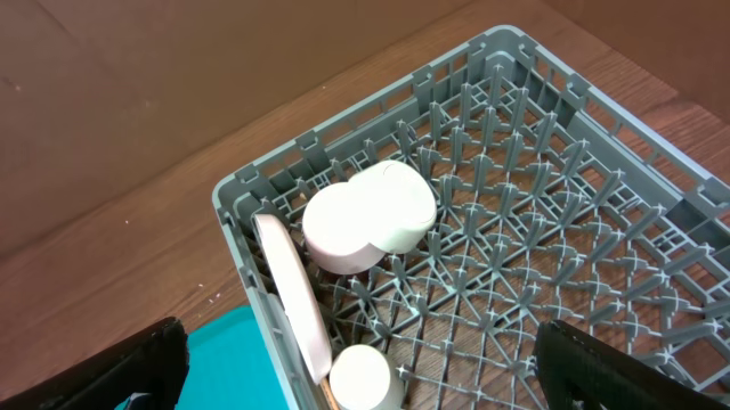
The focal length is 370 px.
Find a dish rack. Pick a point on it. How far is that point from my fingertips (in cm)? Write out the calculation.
Where the fingertips would meet: pixel (361, 338), depth ~ 9.5 cm
Dish rack: pixel (578, 235), depth ~ 46.2 cm
Forward = object depth - fingertip depth = 46.2 - 9.5 = 36.7 cm
Right of the fingertips ~ 27.3 cm
Down from the fingertips ~ 0.5 cm
Straight-line distance = sqrt(forward**2 + right**2 + down**2) = sqrt(36.7**2 + 27.3**2 + 0.5**2) = 45.7 cm
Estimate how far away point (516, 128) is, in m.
0.54
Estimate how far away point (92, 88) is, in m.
0.52
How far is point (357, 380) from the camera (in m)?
0.34
